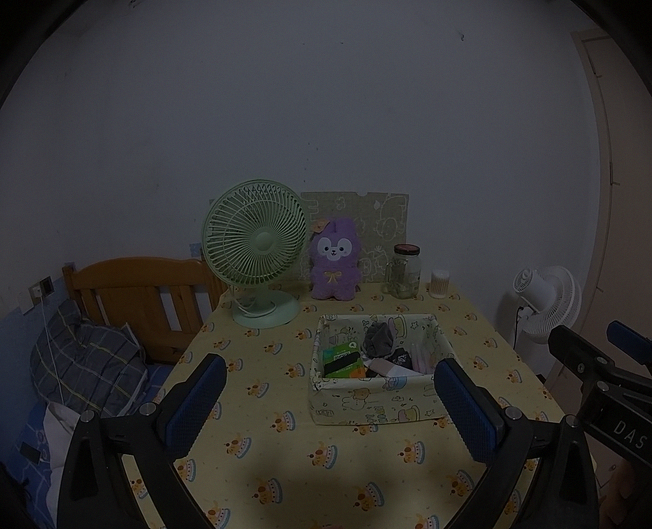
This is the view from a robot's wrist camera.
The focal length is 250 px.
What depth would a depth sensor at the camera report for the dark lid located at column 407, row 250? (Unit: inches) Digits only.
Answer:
24.8
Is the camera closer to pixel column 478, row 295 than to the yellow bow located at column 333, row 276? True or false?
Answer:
false
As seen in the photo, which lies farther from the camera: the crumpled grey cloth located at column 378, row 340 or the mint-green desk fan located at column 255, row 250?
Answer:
mint-green desk fan
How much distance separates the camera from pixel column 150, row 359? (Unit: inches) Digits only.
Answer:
33.7
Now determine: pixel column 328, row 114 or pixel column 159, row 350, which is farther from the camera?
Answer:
pixel column 159, row 350
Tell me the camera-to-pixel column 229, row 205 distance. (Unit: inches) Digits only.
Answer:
15.9
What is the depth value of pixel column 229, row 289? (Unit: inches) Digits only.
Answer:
29.3
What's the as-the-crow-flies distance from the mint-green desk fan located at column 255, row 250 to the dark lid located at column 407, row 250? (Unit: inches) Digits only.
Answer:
15.3
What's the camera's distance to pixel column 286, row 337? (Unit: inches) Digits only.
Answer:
20.7
